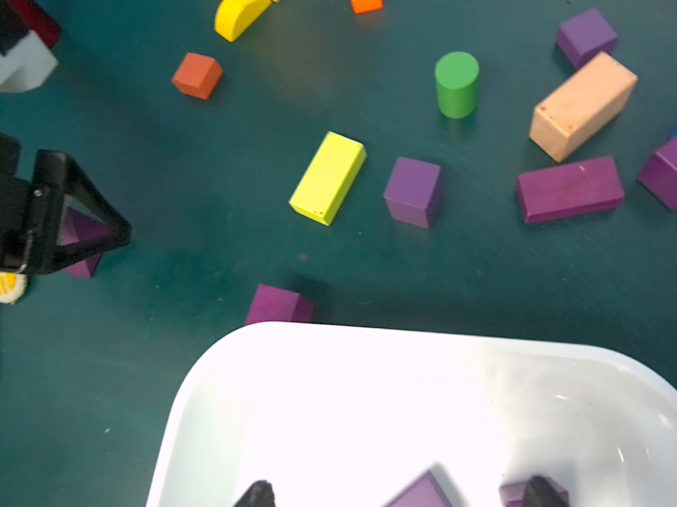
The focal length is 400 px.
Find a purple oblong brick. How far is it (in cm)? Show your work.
Location: (569, 189)
Edges: (519, 200), (619, 180)
Apparent size = √((619 − 519)² + (200 − 180)²) = 102 px
Physical size ≈ 6.1 cm
Distance = focal length × physical size / apparent size = 400 × 6.1 / 102 = 23.9 cm
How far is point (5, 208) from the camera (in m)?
0.21
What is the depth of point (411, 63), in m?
0.33
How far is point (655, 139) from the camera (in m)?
0.27
